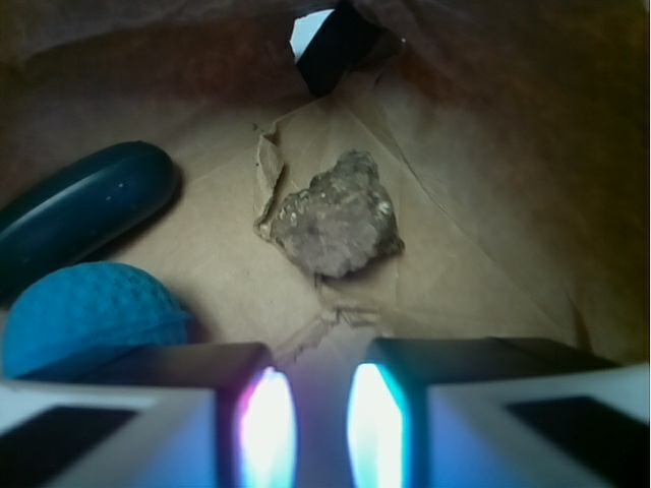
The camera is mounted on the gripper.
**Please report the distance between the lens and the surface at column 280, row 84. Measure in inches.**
4.7

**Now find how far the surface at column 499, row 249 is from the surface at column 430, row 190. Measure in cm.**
3.0

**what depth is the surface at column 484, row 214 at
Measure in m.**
0.112

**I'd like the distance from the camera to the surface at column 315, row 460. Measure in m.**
0.089

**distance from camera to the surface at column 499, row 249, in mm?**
110

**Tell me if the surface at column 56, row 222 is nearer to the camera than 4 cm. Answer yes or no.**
no

